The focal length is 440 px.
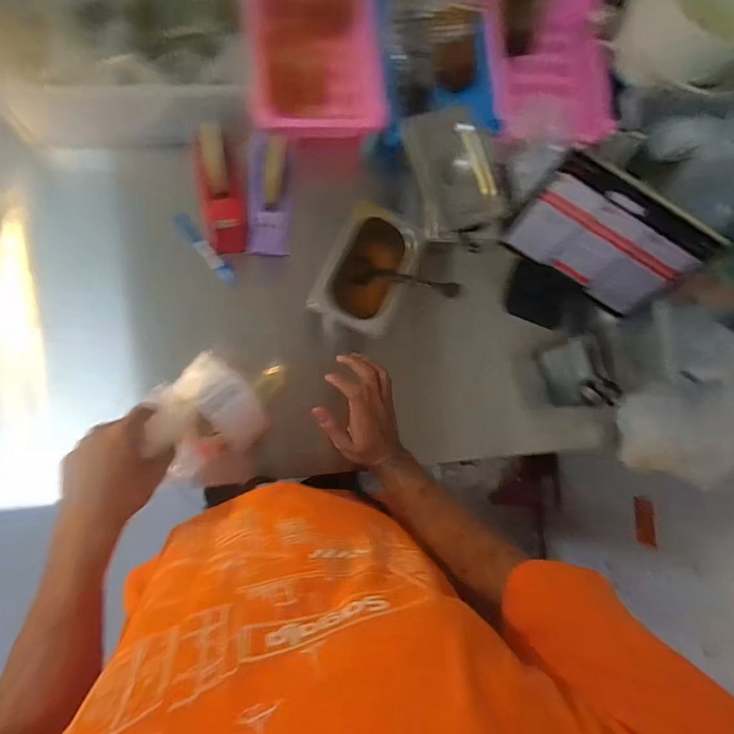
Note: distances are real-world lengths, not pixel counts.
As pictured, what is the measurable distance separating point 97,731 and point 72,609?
0.18 metres

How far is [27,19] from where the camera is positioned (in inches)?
23.81

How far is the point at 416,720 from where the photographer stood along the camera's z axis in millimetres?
192

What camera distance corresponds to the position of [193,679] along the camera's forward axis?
228mm

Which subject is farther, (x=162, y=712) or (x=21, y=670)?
(x=21, y=670)

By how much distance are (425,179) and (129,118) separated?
470 mm

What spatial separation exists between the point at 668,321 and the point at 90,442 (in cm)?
78.3

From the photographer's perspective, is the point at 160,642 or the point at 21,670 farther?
the point at 21,670

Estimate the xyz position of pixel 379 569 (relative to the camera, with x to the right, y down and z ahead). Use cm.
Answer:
(0.9, 15.1, 32.1)

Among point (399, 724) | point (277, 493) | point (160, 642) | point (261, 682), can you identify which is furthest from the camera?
point (277, 493)

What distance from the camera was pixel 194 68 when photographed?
0.71m

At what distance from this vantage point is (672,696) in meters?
0.25

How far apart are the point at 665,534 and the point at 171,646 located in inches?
46.76

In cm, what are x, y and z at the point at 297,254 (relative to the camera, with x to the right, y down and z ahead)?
(-12.4, -19.6, 78.1)

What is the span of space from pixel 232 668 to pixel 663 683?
251 mm

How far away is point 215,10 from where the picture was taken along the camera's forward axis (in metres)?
0.71

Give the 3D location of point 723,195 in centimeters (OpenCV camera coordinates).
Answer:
(58.2, -27.8, 76.6)

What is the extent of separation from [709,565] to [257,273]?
1.12 metres

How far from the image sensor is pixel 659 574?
1.09 m

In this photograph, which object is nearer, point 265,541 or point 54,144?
point 265,541

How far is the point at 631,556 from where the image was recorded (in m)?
1.18

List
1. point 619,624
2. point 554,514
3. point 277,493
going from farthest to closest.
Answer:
point 554,514 > point 277,493 > point 619,624

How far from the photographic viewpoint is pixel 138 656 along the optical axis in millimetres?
245
